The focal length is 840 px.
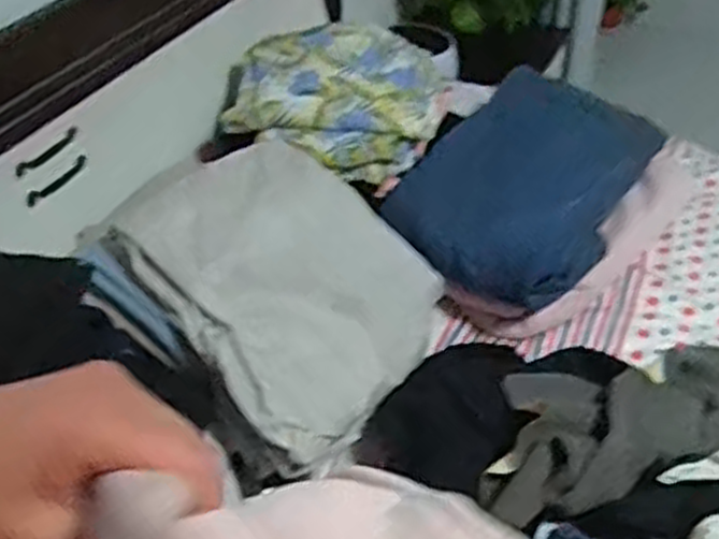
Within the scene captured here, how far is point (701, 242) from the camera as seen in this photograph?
1368 millimetres

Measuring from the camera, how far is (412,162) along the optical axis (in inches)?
51.38

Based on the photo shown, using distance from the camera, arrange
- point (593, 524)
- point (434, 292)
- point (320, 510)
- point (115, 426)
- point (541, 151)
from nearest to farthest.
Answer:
point (320, 510) → point (115, 426) → point (593, 524) → point (434, 292) → point (541, 151)

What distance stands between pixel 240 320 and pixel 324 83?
1.569ft

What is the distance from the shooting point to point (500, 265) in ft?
3.876

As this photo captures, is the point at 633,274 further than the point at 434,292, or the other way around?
the point at 633,274

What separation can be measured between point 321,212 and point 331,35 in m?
0.449

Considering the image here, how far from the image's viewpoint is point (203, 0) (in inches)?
53.21

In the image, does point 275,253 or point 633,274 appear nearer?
point 275,253

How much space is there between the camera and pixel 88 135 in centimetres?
118.7

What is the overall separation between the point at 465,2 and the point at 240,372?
4.935 feet

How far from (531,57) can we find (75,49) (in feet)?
4.973

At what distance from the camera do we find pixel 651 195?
57.50 inches

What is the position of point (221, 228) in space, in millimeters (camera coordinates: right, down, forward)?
(-168, -51, 1030)

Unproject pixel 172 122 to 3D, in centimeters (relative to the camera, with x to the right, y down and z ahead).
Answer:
(-30.2, -23.7, 136.0)

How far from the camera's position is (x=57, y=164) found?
116.1 cm

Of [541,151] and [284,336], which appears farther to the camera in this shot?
[541,151]

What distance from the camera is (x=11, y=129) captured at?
1.064 metres

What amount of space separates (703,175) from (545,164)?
41.8 centimetres

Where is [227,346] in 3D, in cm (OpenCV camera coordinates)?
(-14.9, 8.7, 94.8)

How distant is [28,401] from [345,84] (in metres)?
1.063

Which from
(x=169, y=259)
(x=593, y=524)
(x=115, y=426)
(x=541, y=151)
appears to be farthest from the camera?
(x=541, y=151)

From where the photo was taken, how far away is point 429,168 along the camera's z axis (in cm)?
130.2
